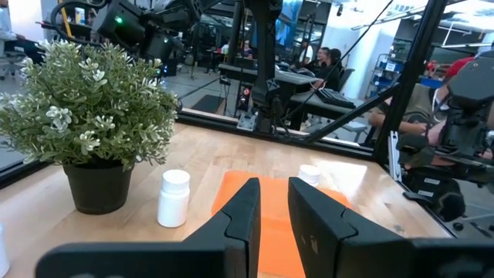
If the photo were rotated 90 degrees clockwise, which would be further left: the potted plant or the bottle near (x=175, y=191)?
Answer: The bottle
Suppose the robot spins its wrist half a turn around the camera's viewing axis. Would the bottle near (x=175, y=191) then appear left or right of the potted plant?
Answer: Left
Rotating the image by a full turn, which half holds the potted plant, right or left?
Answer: Left
